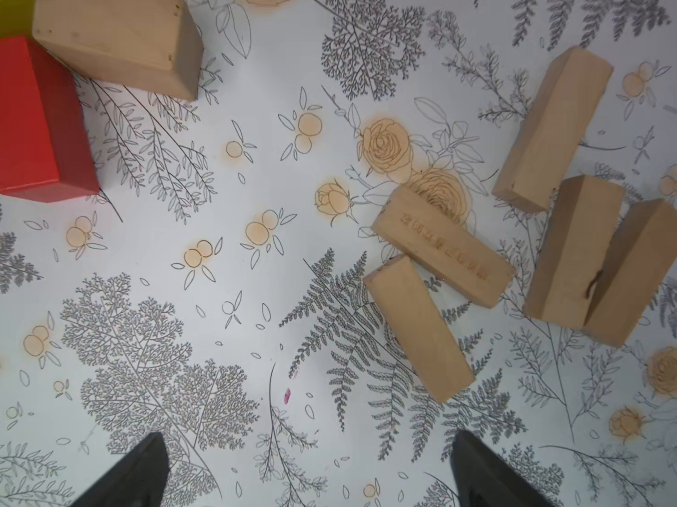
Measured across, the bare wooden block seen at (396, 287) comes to 3 cm.
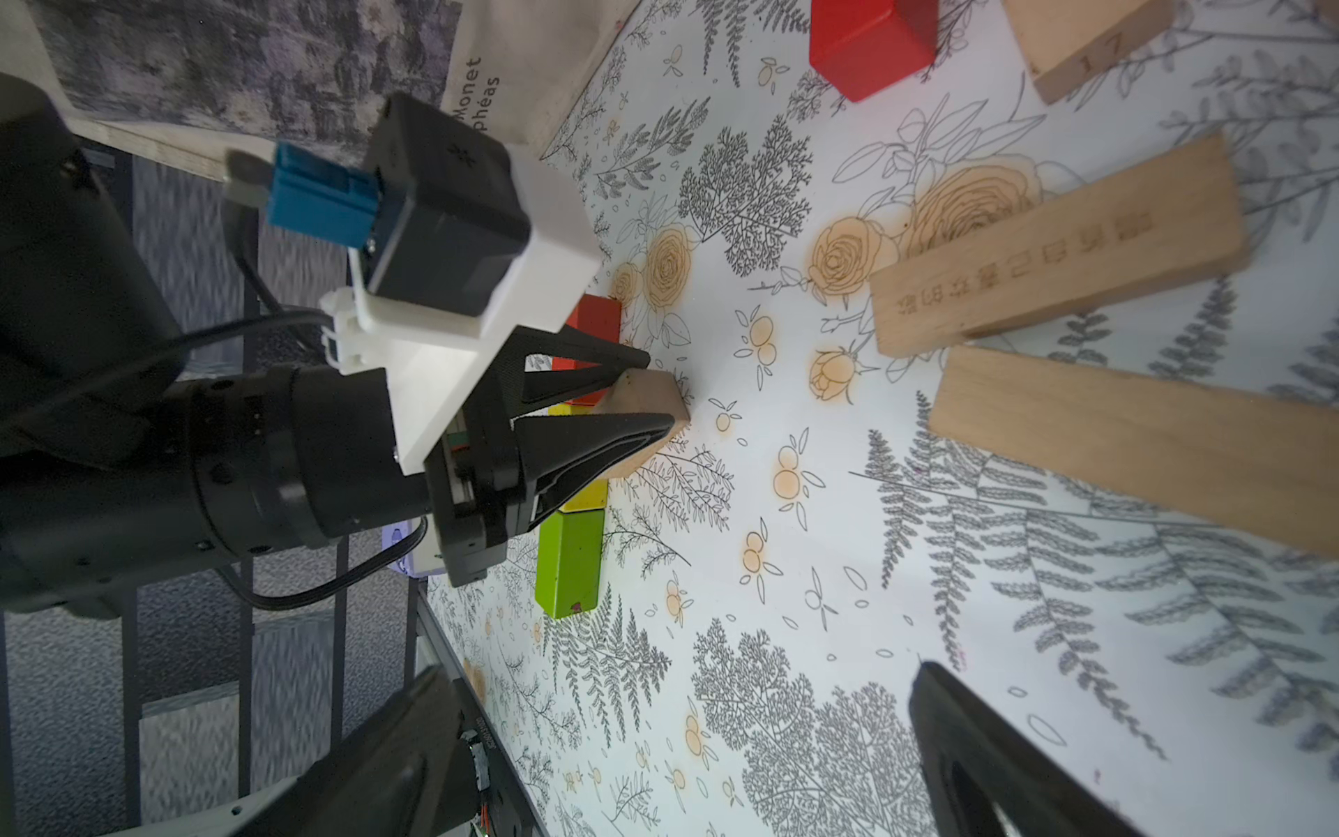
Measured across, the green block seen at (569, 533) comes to 4 cm.
